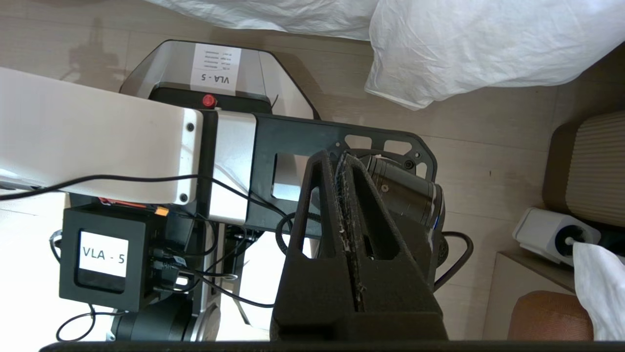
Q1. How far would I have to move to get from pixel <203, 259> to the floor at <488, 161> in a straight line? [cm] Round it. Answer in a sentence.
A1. A straight line from pixel <203, 259> to the floor at <488, 161> would be 78 cm long.

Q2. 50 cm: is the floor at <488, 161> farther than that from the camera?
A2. yes

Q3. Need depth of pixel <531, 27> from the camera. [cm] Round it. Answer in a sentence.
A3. Pixel <531, 27> sits 41 cm from the camera.

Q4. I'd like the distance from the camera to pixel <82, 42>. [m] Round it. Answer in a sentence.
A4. The estimated depth of pixel <82, 42> from the camera is 1.00 m.

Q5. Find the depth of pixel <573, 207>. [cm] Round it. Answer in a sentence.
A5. Measured from the camera, pixel <573, 207> is 72 cm away.

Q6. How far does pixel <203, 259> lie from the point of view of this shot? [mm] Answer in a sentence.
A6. The z-distance from the camera to pixel <203, 259> is 475 mm.

